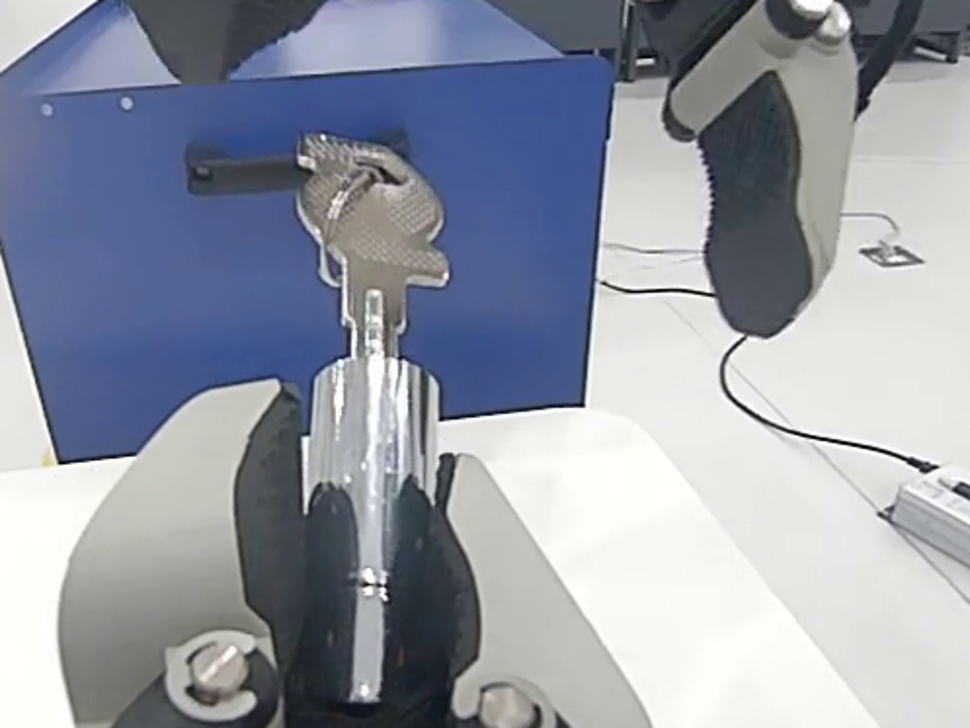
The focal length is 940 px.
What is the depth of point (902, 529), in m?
1.48
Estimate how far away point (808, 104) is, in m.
0.16
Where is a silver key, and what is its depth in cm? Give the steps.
Location: (369, 211)
Edge pixels: (320, 253), (442, 207)
Apparent size = √((442 − 320)² + (253 − 207)²) = 130 px
True size ≈ 2.3 cm
Distance from the camera = focal length × true size / apparent size = 940 × 2.3 / 130 = 16.6 cm
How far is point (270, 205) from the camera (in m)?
0.60
